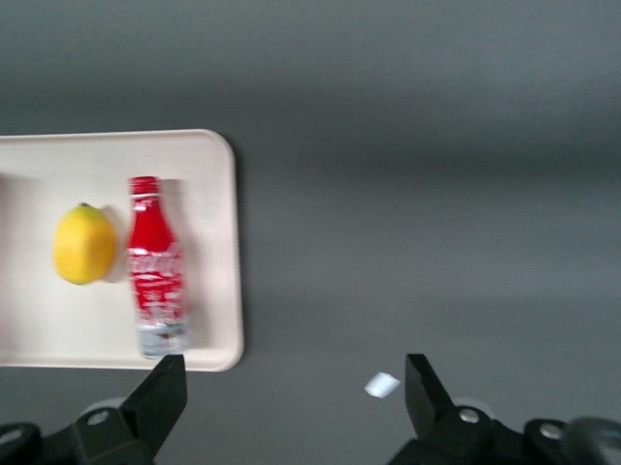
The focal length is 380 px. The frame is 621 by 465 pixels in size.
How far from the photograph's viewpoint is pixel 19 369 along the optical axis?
17.62 inches

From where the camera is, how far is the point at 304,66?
0.392 meters

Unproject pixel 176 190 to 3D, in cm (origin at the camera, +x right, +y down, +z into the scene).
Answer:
(-15.4, -4.8, 41.4)

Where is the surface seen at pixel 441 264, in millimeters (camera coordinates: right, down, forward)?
(137, 34, 402)

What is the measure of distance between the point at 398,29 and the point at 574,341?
1.254ft

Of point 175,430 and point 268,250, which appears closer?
point 268,250

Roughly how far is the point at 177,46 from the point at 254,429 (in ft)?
1.443

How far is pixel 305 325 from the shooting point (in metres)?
0.419

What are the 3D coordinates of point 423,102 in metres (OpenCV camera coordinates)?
(0.113, -0.136, 0.387)

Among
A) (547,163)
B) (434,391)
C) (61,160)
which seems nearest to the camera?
(434,391)

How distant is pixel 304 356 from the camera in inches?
16.65

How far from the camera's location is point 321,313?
41.7 cm

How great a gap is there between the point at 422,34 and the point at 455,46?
0.036 metres

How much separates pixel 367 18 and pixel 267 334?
35.6 cm

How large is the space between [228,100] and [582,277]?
42.2 centimetres

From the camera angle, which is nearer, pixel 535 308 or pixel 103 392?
pixel 535 308

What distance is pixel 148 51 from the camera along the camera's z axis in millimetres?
401

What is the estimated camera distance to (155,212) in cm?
38.1

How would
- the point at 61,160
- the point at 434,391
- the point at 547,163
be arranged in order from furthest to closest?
the point at 61,160, the point at 547,163, the point at 434,391

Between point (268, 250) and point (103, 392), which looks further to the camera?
point (103, 392)

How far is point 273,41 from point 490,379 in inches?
17.19

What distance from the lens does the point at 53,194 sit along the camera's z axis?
423 millimetres

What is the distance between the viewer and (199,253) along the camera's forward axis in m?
0.419
